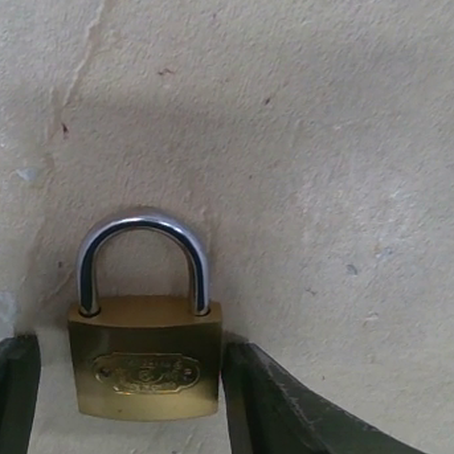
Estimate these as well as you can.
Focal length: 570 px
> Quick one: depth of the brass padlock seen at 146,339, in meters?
0.136 meters.
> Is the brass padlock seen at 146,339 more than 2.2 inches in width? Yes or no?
No.
